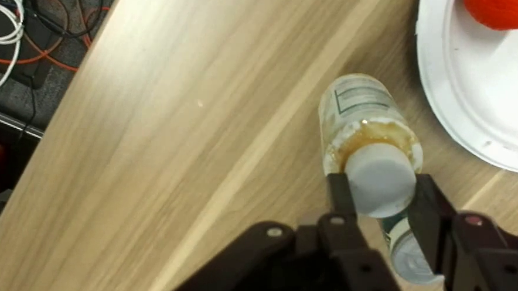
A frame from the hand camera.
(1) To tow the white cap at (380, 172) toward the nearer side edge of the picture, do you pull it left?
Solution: no
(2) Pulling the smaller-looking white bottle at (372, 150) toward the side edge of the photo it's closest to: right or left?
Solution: right
